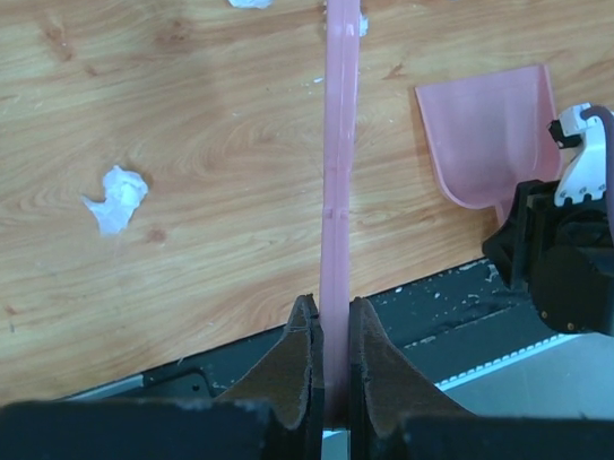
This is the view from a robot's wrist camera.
Quick one: depth of the point at (128, 374) in mm?
=> around 448 mm
Need depth of the point at (275, 159) from the camera. Answer in mm.
=> around 444 mm
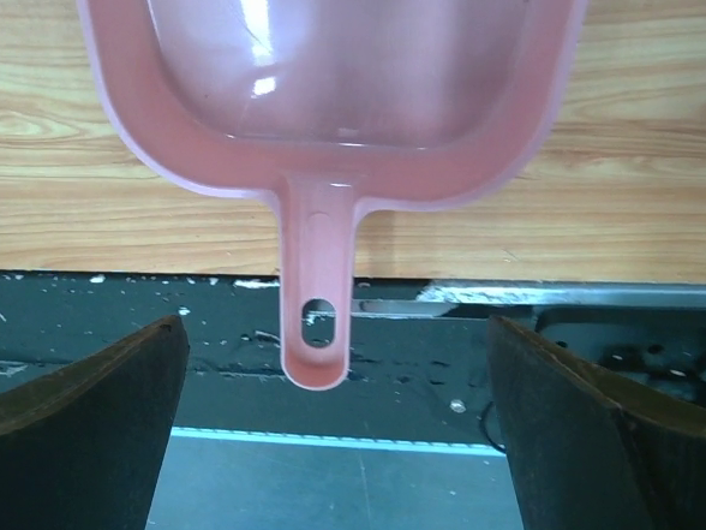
Quick one: depth of the point at (46, 292) in mm?
=> around 253 mm
Need depth of the point at (115, 427) from the camera. Answer in mm.
=> around 100 mm
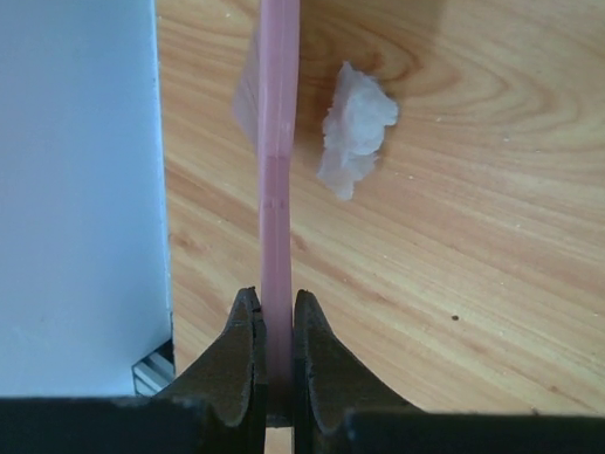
Quick one: depth of the point at (378, 263) in mm?
=> around 265 mm
Need depth of the point at (148, 21) from the camera. Answer in mm.
=> around 343 mm
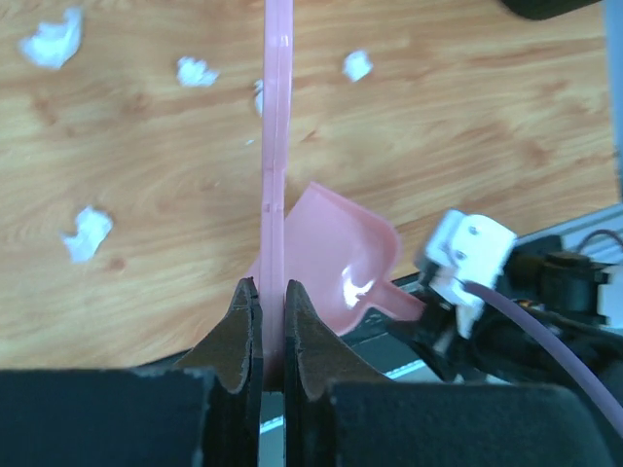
Quick one: depth of the point at (608, 44) in mm?
=> around 690 mm
Need depth of the point at (235, 263) from the camera. Answer in mm.
=> around 481 mm
